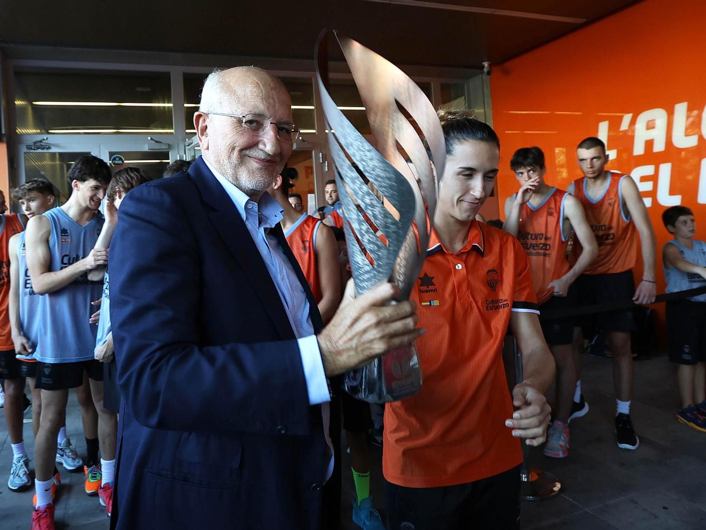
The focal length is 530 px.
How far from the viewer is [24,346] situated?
277cm

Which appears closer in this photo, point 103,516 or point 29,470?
point 103,516

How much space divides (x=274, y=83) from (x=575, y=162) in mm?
6477

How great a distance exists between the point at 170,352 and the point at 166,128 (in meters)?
6.60

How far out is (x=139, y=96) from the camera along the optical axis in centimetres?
665

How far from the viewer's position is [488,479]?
56.6 inches

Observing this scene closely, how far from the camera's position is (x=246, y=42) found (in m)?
6.46

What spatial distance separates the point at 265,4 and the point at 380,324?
5496 mm

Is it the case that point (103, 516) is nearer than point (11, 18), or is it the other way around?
point (103, 516)

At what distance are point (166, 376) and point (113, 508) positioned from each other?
48 centimetres

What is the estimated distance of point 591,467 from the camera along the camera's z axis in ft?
10.4

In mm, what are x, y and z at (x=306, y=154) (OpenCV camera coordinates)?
(-655, -1548, 7366)

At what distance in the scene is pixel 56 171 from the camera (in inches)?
242

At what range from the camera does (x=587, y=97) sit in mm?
6536

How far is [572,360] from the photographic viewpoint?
3449mm

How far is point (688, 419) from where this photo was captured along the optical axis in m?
3.73

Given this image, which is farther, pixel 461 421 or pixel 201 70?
pixel 201 70

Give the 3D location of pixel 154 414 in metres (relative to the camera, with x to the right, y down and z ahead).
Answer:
(-0.29, 0.22, 0.77)

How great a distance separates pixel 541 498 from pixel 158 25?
5721mm

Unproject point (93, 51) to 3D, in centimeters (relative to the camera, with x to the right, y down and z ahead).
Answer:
(-310, -255, 619)

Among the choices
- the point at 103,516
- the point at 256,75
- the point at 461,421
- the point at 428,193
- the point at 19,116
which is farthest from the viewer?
the point at 19,116

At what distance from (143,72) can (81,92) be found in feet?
2.58

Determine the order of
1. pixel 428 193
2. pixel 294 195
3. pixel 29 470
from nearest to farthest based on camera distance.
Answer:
pixel 428 193, pixel 29 470, pixel 294 195
